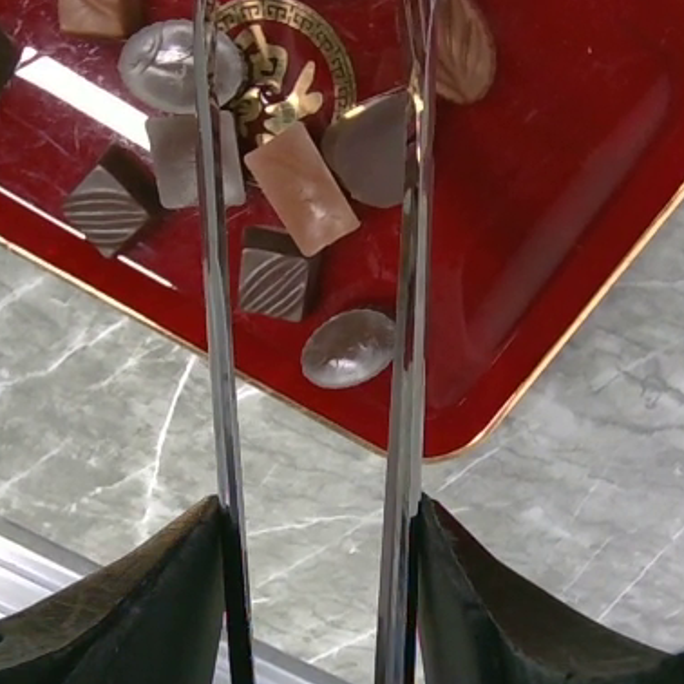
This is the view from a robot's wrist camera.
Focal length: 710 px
**Question:** If the camera swivels sideways, in which direction, right or left, does the red tray at column 614, row 102 get centred before it is lost?
**Answer:** Right

**Question:** If the camera pans left, does the red tray at column 614, row 102 leave the frame later or earlier than whatever is at the centre right now?
**Answer:** Earlier

